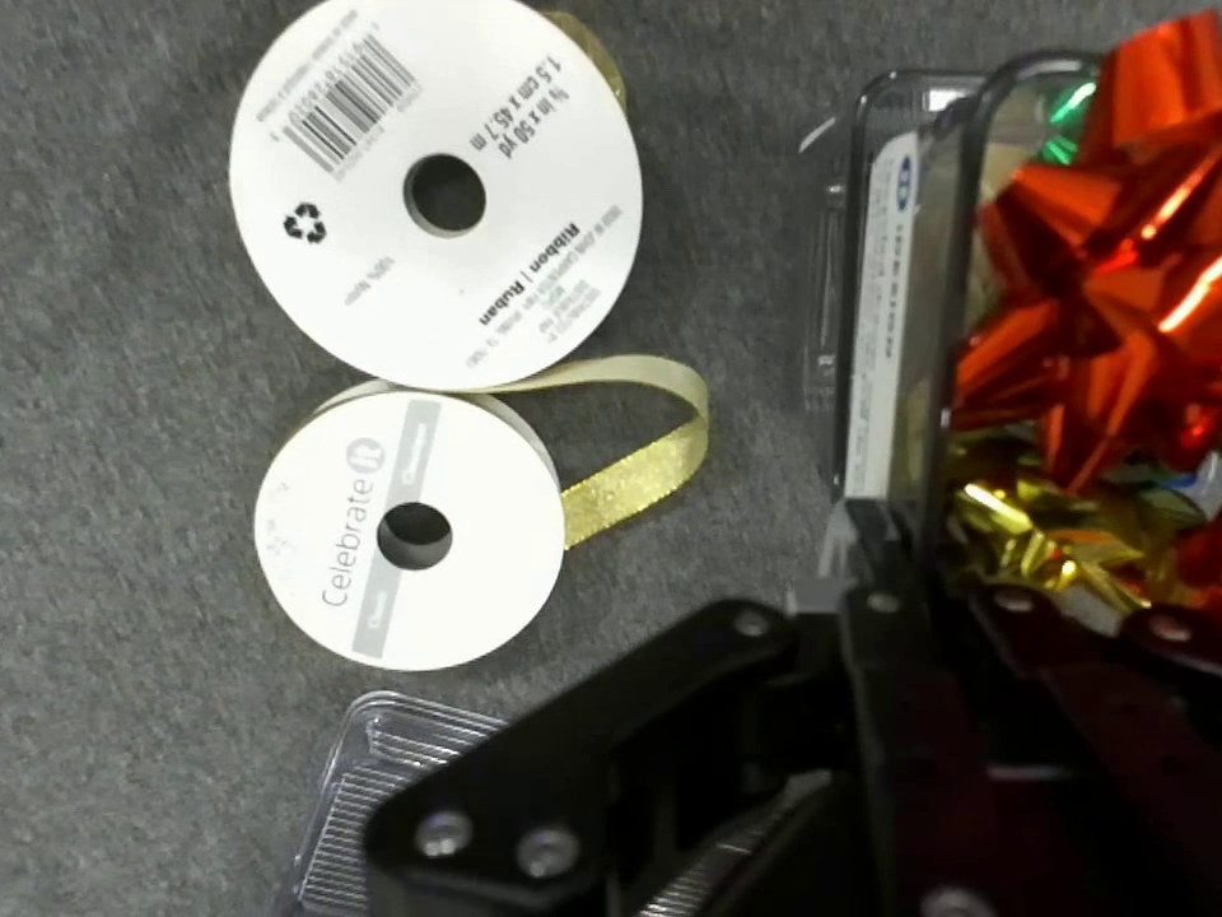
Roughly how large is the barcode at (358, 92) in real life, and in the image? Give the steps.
Real size: about 3.1 cm
Edge pixels: (304, 151), (393, 56)
Apparent size = sqrt((393 - 304)^2 + (151 - 56)^2) = 130 px
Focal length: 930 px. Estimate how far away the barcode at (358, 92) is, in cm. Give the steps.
Depth = focal length * real size / apparent size = 930 * 3.1 / 130 = 22.2 cm
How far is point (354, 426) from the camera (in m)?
0.247
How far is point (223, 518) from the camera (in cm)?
26.6
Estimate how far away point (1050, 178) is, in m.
0.139
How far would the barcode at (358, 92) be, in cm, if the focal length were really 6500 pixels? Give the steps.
Depth = focal length * real size / apparent size = 6500 * 3.1 / 130 = 155.0 cm
